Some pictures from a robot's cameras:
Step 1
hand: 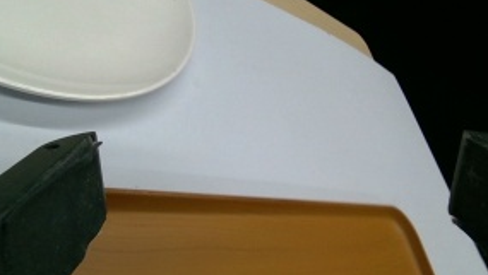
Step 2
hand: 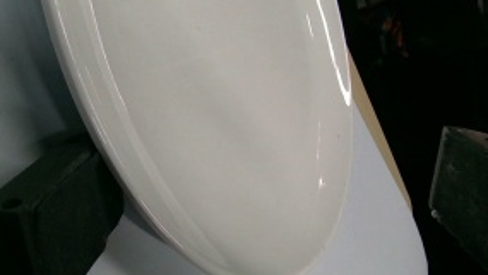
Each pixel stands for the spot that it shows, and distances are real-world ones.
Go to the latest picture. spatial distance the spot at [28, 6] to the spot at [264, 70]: 10.7 cm
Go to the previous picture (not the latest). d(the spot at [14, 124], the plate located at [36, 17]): 6.9 cm
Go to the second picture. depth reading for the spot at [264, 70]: 17.5 cm
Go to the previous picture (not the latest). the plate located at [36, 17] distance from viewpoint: 20.7 cm
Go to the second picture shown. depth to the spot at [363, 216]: 28.7 cm
